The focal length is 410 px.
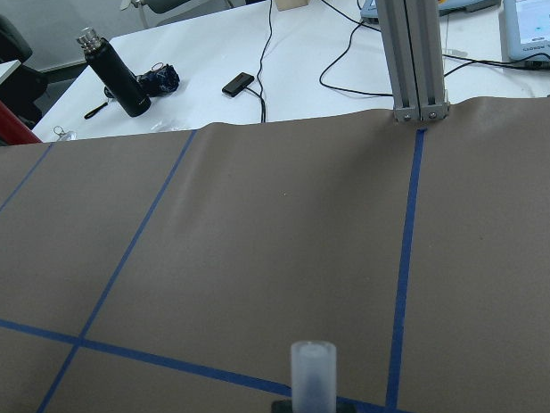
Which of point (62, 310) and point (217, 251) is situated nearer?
point (217, 251)

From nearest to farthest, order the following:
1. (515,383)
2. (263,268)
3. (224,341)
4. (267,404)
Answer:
(515,383)
(267,404)
(224,341)
(263,268)

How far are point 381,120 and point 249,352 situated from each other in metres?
0.364

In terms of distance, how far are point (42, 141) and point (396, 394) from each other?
3.936 ft

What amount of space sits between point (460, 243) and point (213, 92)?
0.767m

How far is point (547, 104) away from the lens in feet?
1.645

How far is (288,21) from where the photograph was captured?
112.1 centimetres

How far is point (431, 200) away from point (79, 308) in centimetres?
49.2

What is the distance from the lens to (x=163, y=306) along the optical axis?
1.735 ft

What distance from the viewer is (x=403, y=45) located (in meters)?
0.479

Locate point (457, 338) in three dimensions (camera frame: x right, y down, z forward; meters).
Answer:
(0.168, 0.122, 0.378)

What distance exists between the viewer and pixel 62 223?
72.6cm

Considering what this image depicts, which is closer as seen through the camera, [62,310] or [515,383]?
[515,383]

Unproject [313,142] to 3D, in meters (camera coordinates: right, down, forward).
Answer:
(0.058, -0.097, 0.618)

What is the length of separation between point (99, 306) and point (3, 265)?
10.67 inches

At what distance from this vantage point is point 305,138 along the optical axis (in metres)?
0.629

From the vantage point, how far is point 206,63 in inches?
45.01

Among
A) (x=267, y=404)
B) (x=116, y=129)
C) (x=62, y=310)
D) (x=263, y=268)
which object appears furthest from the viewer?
(x=116, y=129)

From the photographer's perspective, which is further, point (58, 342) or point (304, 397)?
point (58, 342)

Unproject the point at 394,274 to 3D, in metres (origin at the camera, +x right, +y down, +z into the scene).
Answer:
(0.128, 0.073, 0.440)

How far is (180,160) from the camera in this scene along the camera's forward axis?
71.4 cm

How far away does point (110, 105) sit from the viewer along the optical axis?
3.931 ft

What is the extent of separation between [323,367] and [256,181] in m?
0.482
